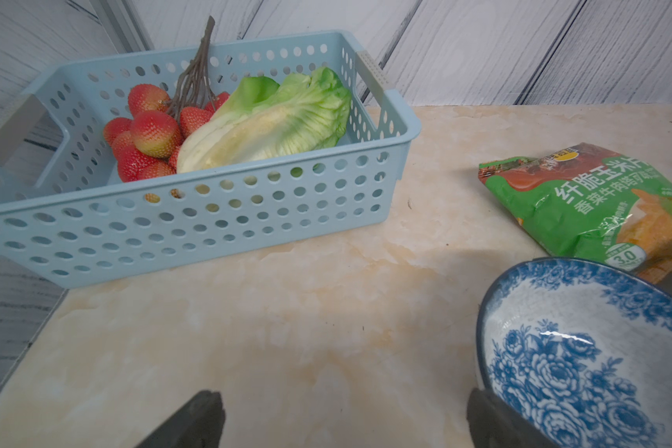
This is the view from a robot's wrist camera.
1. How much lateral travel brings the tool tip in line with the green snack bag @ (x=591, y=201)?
Around 0.185 metres to the right.
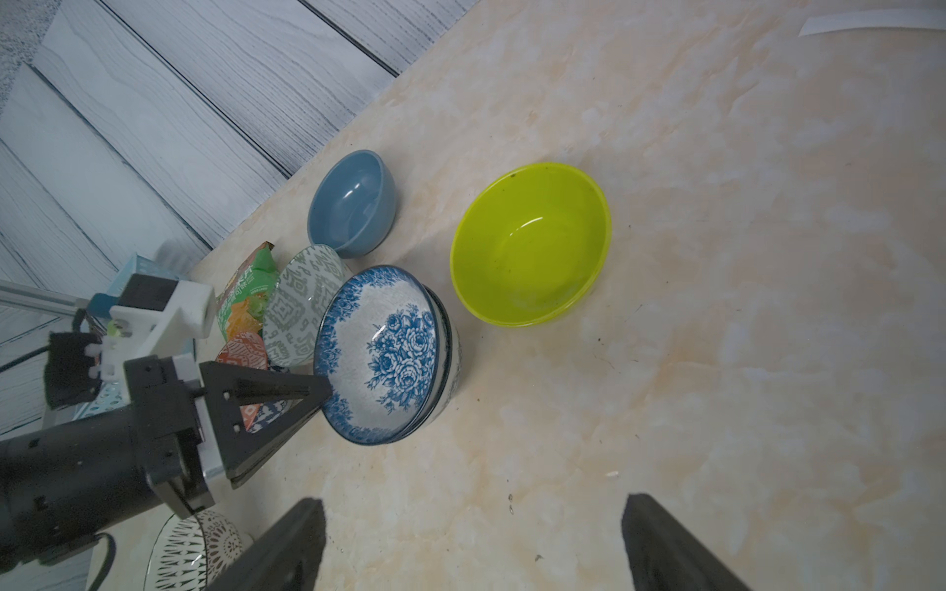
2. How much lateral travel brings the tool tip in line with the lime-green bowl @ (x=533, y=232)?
Around 0.050 metres to the right.
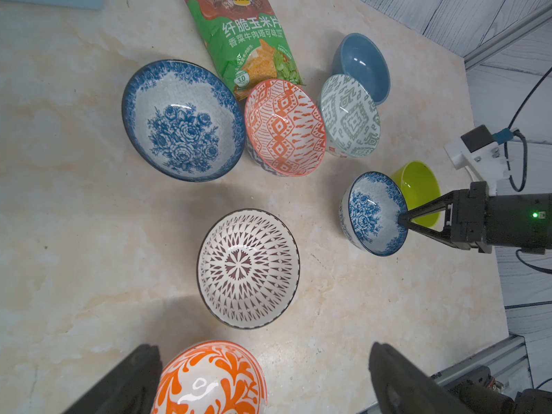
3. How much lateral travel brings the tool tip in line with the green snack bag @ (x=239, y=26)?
Around 0.020 metres to the left.
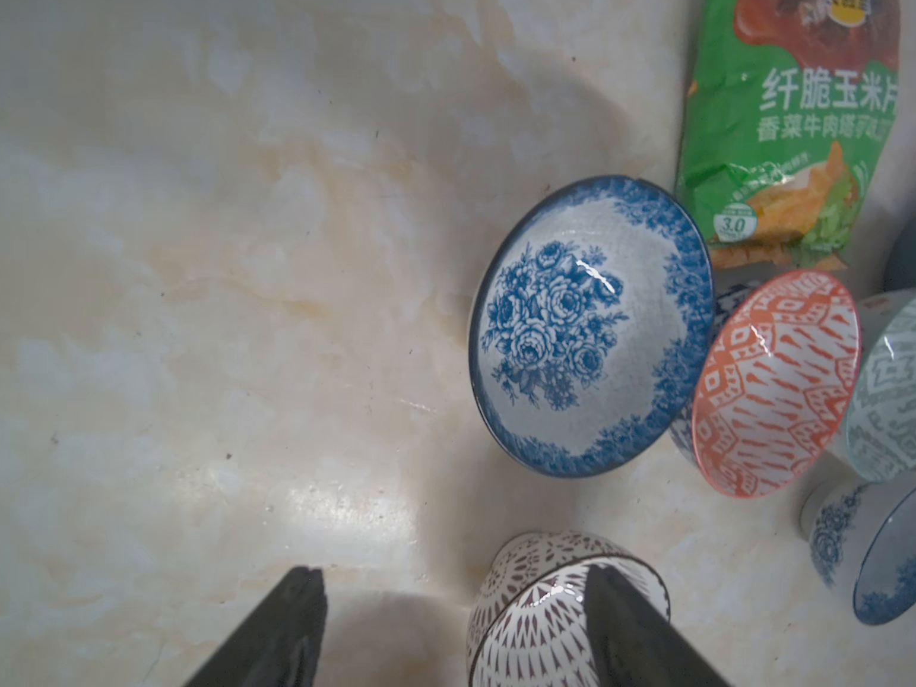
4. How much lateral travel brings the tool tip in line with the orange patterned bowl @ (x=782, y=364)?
Around 0.206 metres to the right.
